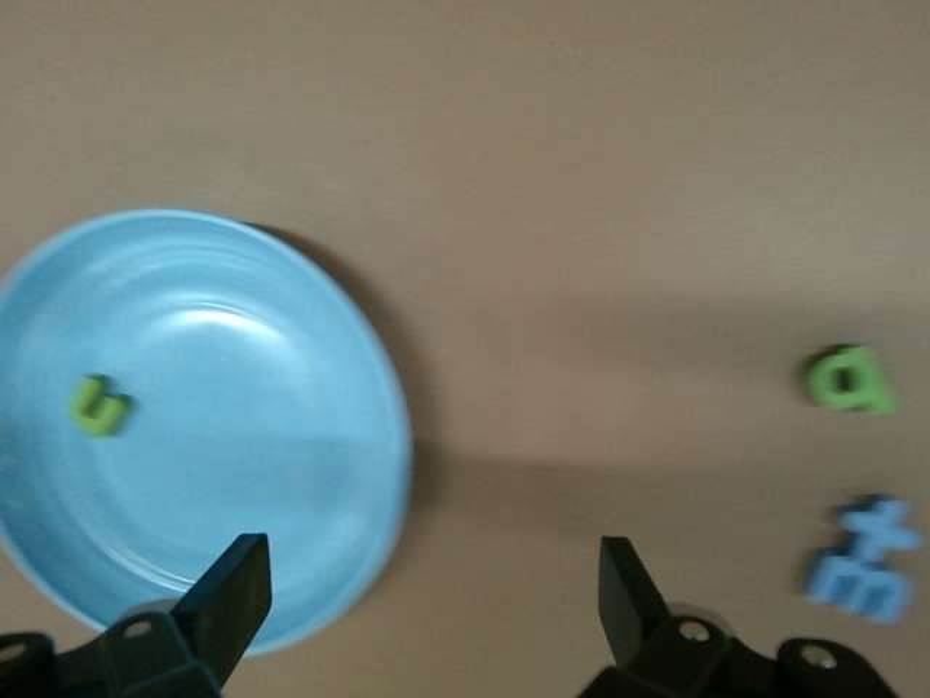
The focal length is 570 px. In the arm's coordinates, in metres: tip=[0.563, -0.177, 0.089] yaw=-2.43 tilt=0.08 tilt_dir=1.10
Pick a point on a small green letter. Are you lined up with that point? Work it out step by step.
Small green letter: pixel (100, 407)
Spot straight below the gripper: (462, 466)
Offset right in the picture: about -0.169 m
Offset up in the picture: about 0.029 m
Picture right, in the arm's axes = (cos(yaw), sin(yaw)) = (cos(-2.43), sin(-2.43)) = (-0.757, -0.653)
Picture up, in the arm's axes = (-sin(yaw), cos(yaw)) = (0.653, -0.757)
Move = offset right * picture right + offset up * picture up = -0.169 * (-0.757, -0.653) + 0.029 * (0.653, -0.757) = (0.147, 0.088) m
Target = tip + move = (0.563, -0.177) + (0.147, 0.088) = (0.710, -0.089) m
Distance to move = sqrt(0.147^2 + 0.088^2) = 0.171 m
Lined up (within 0.02 m)? 0.171 >= 0.02, so no
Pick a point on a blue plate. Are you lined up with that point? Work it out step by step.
Blue plate: pixel (289, 378)
Spot straight below the gripper: (462, 466)
Offset right in the picture: about -0.078 m
Offset up in the picture: about 0.042 m
Picture right, in the arm's axes = (cos(yaw), sin(yaw)) = (cos(-2.43), sin(-2.43)) = (-0.757, -0.653)
Picture up, in the arm's axes = (-sin(yaw), cos(yaw)) = (0.653, -0.757)
Move = offset right * picture right + offset up * picture up = -0.078 * (-0.757, -0.653) + 0.042 * (0.653, -0.757) = (0.086, 0.019) m
Target = tip + move = (0.563, -0.177) + (0.086, 0.019) = (0.649, -0.158) m
Distance to move = sqrt(0.086^2 + 0.019^2) = 0.088 m
Lined up (within 0.02 m)? 0.088 >= 0.02, so no
